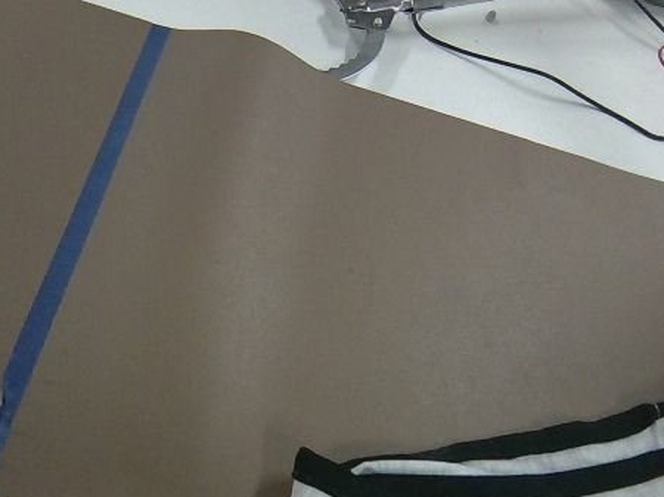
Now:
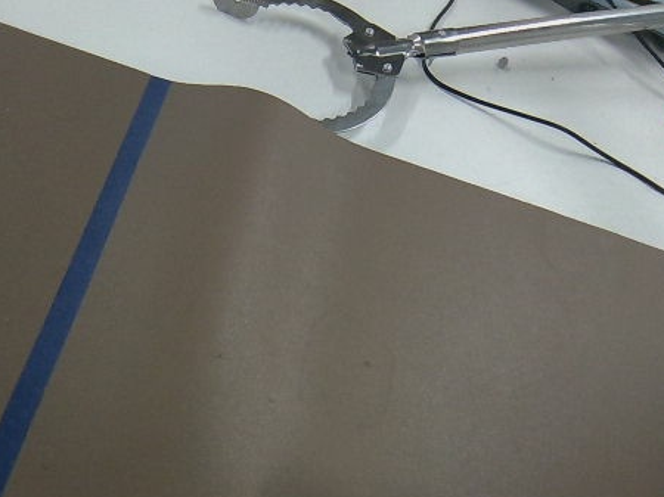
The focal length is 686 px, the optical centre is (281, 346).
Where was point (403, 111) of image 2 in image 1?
[394, 63]
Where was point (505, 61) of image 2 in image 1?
[493, 14]
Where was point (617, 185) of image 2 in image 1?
[602, 128]
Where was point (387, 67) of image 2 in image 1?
[377, 21]
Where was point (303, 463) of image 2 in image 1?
[293, 354]
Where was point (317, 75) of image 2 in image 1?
[313, 32]
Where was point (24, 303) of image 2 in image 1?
[45, 218]
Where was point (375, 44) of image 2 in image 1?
[366, 1]
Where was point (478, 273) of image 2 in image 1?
[455, 193]
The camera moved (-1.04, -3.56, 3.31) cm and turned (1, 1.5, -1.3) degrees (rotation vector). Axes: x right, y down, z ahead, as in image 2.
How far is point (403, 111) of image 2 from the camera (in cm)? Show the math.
In image 1: (394, 63)
Lens distortion: small
Corrected for the turn = (394, 63) rotated by (-1, -1.5, 1.3) degrees = (381, 80)
Shift in y = 80 − 111 = -31 px
Pixels from centre = 80 − 346 = -266 px
Depth = (focal length × move down − pixels from centre × move ahead) ÷ shift = (686 × (-3.56) − (-266) × 3.31) ÷ (-31) = (-2442.16 − (-880.46)) ÷ (-31) = -1561.7 ÷ (-31) = 50.4 cm
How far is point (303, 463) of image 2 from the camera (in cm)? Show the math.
In image 1: (293, 354)
Lens distortion: small
Corrected for the turn = (293, 354) rotated by (-1, -1.5, 1.3) degrees = (275, 366)
Shift in y = 366 − 463 = -97 px
Pixels from centre = 366 − 346 = 20 px
Depth = (focal length × move down − pixels from centre × move ahead) ÷ shift = (686 × (-3.56) − 20 × 3.31) ÷ (-97) = (-2442.16 − 66.2) ÷ (-97) = -2508.36 ÷ (-97) = 25.9 cm
